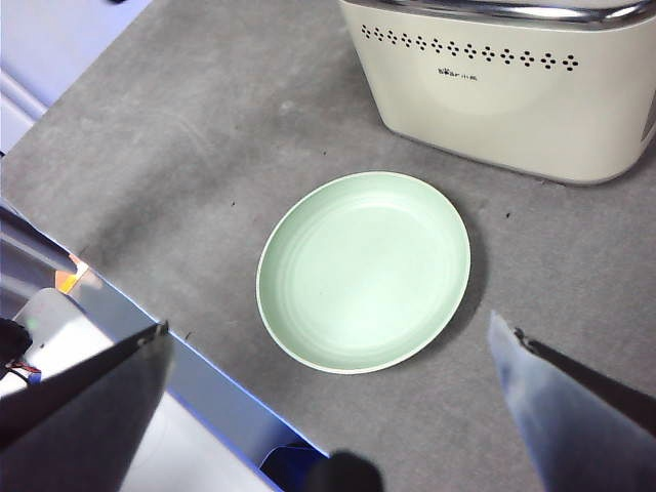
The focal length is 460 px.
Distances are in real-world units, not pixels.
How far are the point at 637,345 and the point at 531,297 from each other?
0.253 feet

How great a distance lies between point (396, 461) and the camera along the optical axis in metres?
0.351

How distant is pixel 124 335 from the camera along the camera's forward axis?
0.501 metres

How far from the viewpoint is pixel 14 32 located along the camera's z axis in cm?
119.6

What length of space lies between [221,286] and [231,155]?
0.182 m

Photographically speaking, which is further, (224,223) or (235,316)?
(224,223)

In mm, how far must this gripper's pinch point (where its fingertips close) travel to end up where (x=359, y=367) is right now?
250

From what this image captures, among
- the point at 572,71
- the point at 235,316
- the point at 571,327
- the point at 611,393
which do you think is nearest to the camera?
the point at 611,393

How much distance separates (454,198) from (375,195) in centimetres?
7.5

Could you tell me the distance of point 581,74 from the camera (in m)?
0.291

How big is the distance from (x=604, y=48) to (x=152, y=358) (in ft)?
0.958

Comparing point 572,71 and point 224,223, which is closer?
point 572,71

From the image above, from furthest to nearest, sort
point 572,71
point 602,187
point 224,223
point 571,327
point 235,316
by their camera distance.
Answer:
1. point 224,223
2. point 235,316
3. point 602,187
4. point 571,327
5. point 572,71

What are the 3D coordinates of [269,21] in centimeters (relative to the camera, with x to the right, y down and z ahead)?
(-10.0, -33.2, 68.9)

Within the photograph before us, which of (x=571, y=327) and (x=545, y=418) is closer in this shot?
(x=545, y=418)

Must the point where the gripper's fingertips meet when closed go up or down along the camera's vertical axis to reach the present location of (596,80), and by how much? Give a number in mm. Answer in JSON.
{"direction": "up", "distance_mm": 129}

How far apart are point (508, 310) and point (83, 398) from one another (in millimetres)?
343

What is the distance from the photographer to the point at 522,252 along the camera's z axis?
0.393 m

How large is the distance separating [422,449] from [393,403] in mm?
40

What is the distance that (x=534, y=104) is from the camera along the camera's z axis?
331 mm

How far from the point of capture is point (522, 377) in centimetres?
11.6

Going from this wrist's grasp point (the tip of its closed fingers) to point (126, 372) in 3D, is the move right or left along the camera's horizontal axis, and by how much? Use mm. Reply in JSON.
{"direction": "left", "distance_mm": 46}

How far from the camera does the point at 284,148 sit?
0.552 meters

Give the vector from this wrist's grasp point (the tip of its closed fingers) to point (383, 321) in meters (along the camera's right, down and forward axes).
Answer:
(0.041, 0.040, 0.265)

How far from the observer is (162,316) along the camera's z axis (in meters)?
0.492

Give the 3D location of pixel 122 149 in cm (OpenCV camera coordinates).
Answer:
(-30.3, -13.6, 65.9)

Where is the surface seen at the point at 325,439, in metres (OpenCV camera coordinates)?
(-0.009, 0.158, 0.376)
